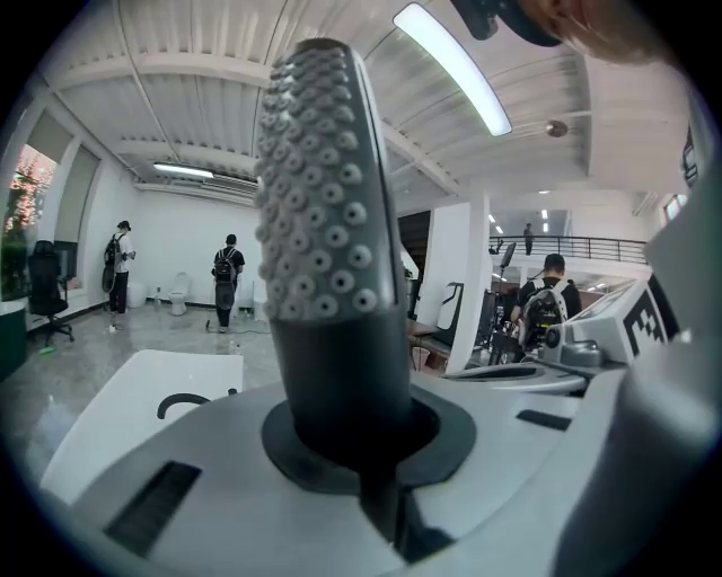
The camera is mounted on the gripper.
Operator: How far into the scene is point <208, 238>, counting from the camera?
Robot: Approx. 291.3 centimeters
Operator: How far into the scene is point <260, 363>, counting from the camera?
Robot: Approx. 176.1 centimeters
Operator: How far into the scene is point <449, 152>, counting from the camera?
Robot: Approx. 161.9 centimeters
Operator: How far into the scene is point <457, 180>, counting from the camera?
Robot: Approx. 212.6 centimeters
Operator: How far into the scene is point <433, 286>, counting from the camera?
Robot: Approx. 282.7 centimeters
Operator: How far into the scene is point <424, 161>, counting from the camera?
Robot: Approx. 175.8 centimeters
